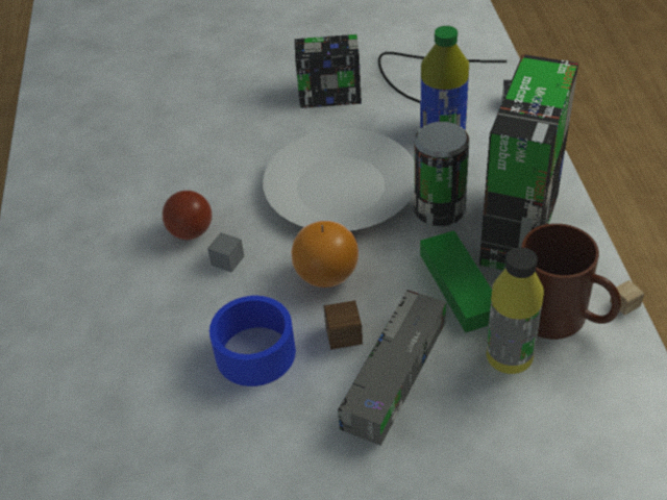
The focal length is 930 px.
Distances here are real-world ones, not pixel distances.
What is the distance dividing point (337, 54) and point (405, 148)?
0.17 meters

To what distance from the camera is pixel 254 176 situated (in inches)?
49.99

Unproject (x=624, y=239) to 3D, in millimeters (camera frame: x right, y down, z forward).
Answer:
(633, -24, 2024)

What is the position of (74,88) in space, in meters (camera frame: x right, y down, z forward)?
(-0.400, -0.250, 1.440)

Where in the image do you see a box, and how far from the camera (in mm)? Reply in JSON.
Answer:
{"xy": [392, 368], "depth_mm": 983}

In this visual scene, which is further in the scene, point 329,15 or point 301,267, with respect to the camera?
point 329,15

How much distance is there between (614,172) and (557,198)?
104.8 centimetres

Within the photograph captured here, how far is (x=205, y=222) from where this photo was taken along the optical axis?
1.16 m

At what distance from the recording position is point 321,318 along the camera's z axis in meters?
1.09

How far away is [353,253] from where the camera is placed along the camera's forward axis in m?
1.09

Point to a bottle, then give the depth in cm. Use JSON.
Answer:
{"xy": [515, 314], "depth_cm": 94.4}

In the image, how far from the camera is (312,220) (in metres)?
1.18

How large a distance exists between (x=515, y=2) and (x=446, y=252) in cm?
179.7

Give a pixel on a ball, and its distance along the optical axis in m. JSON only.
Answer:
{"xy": [187, 215], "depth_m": 1.146}

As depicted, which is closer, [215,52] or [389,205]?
[389,205]

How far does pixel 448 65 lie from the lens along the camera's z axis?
1200 millimetres

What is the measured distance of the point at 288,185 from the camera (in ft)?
4.07

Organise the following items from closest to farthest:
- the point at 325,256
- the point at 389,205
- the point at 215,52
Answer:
1. the point at 325,256
2. the point at 389,205
3. the point at 215,52

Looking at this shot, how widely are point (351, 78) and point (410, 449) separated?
59.0cm

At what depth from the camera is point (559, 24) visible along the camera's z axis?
8.590ft

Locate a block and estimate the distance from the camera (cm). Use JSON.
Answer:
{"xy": [343, 324], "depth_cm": 103.0}
